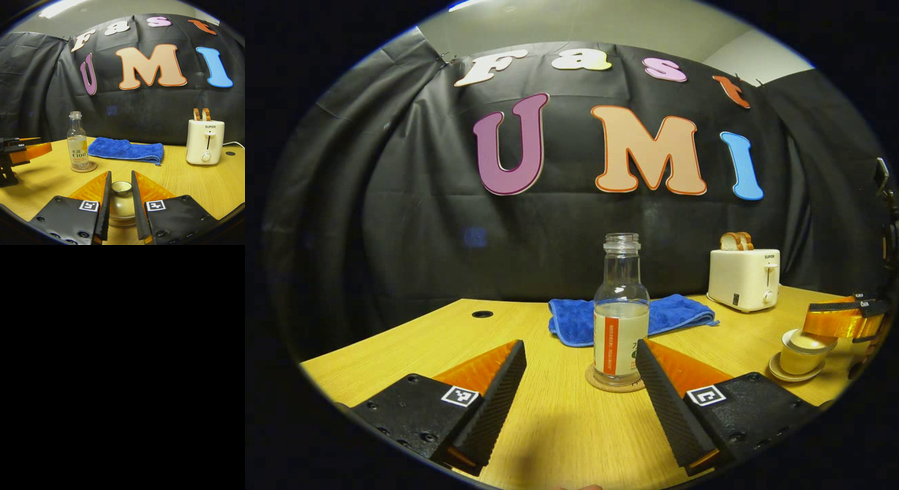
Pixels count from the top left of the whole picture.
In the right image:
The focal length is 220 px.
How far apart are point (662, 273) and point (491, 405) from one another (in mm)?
570

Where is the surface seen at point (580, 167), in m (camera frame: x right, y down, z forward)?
(0.019, -0.235, 0.549)

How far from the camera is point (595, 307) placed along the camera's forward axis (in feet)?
0.669

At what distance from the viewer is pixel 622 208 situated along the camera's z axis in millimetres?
553

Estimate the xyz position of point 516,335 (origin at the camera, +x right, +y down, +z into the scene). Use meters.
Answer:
(-0.102, 0.182, 0.354)

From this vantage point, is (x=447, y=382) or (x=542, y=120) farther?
(x=542, y=120)

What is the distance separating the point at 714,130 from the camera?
523 millimetres

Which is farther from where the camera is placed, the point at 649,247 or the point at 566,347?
the point at 649,247

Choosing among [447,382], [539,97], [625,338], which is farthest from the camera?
[539,97]

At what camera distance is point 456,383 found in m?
0.076

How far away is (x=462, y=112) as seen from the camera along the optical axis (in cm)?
55.2

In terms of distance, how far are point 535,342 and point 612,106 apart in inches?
28.27

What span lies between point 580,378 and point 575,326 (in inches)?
4.79

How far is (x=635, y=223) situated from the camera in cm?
55.5

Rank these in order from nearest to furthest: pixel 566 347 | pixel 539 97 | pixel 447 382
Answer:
1. pixel 447 382
2. pixel 566 347
3. pixel 539 97

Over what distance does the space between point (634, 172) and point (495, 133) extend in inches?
16.92

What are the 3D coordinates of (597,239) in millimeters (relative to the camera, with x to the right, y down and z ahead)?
(66, -15, 561)

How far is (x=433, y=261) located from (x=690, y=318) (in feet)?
2.288

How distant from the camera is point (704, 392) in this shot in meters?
0.058

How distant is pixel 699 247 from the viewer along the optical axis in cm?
54.5

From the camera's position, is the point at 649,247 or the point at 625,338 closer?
the point at 625,338

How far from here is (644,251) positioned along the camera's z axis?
56.0 centimetres

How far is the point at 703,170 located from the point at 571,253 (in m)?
0.490
